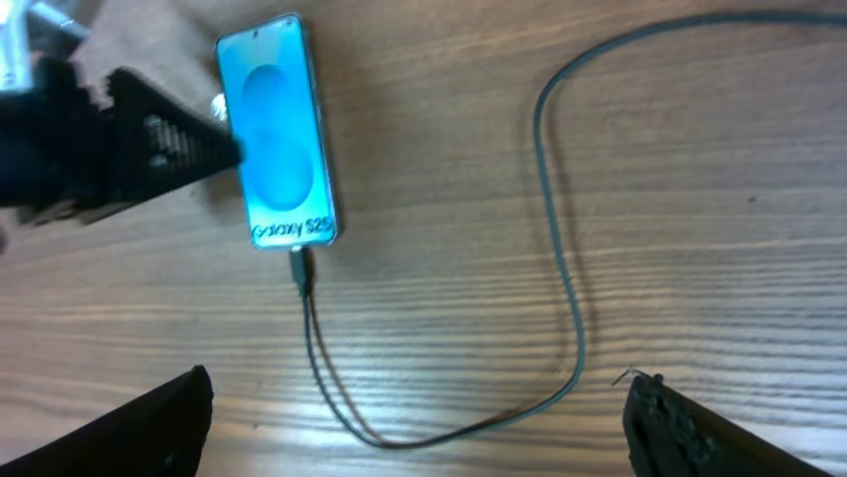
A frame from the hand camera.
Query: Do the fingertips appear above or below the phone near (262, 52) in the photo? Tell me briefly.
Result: In the photo, the fingertips are below the phone near (262, 52).
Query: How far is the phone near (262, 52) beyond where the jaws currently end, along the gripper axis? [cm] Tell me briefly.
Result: About 23.0 centimeters.
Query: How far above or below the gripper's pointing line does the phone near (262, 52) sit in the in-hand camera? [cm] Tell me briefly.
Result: It's 6.5 centimeters up.
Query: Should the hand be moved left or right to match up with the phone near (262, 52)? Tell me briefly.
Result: My answer: left.
